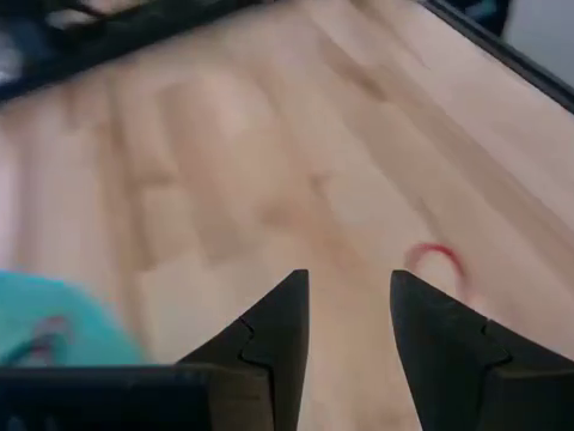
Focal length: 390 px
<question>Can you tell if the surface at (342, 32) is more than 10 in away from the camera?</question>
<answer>Yes.</answer>
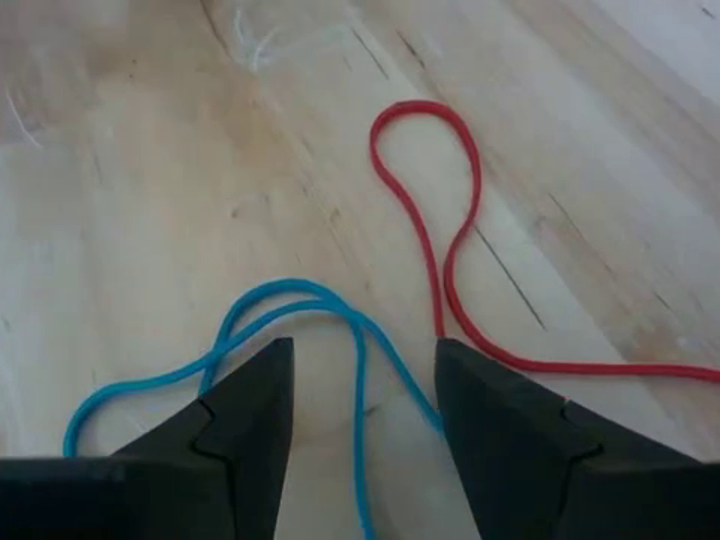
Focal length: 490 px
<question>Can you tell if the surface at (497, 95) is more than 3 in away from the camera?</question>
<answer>Yes.</answer>
